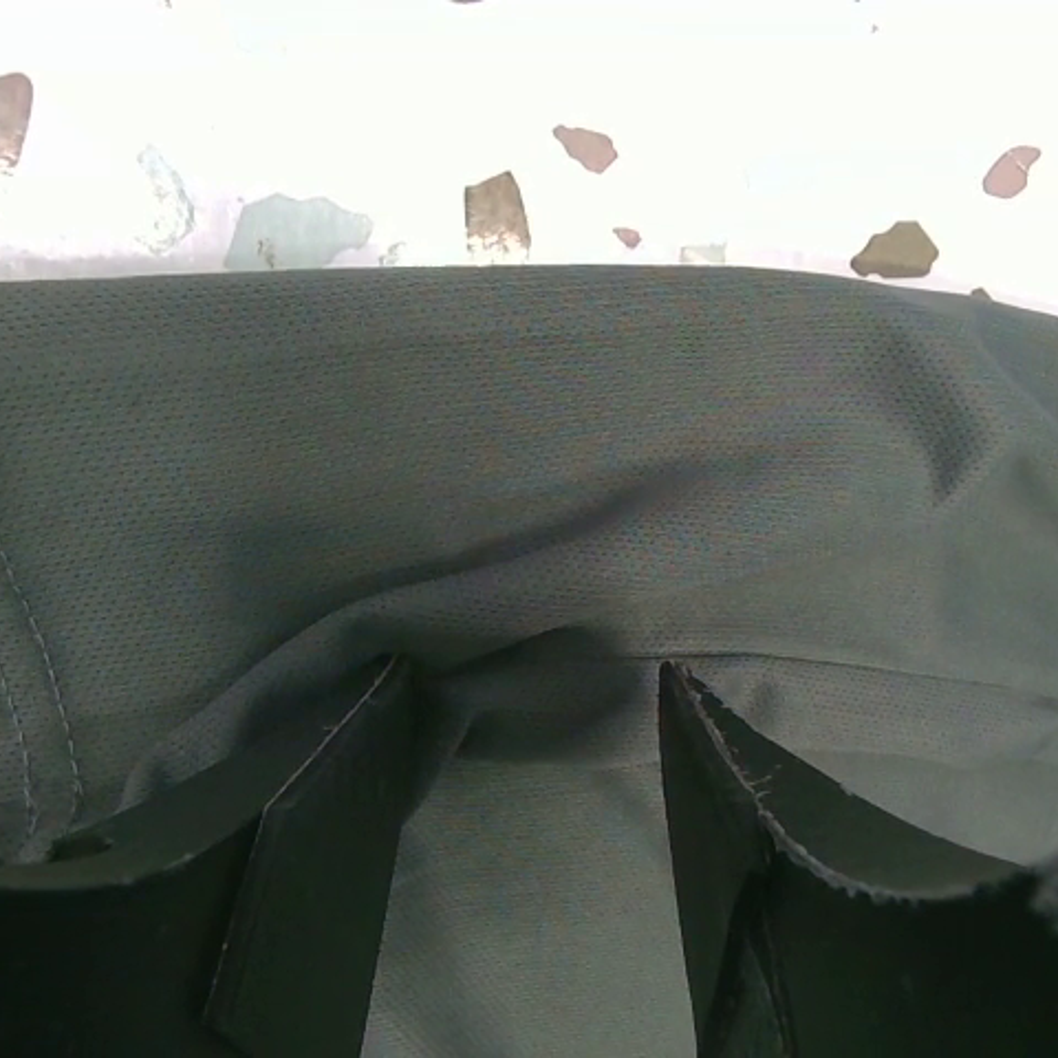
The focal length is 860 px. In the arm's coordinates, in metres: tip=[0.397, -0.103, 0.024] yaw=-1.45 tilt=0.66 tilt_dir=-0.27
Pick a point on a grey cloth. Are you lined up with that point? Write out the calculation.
Grey cloth: at (953, 538)
Spot straight below the gripper: (524, 660)
Error right in the image ~ 0.087 m
Error up in the image ~ 0.018 m
Image right, in the arm's axes = (cos(yaw), sin(yaw)) = (cos(-1.45), sin(-1.45)) = (0.121, -0.993)
Image up, in the arm's axes = (-sin(yaw), cos(yaw)) = (0.993, 0.121)
Move = error right * image right + error up * image up = 0.087 * (0.121, -0.993) + 0.018 * (0.993, 0.121) = (0.028, -0.084) m
Goal = tip + move = (0.397, -0.103) + (0.028, -0.084) = (0.425, -0.187) m
Distance to move = sqrt(0.028**2 + (-0.084)**2) = 0.089 m
Lined up (within 0.02 m)? 0.089 >= 0.02, so no
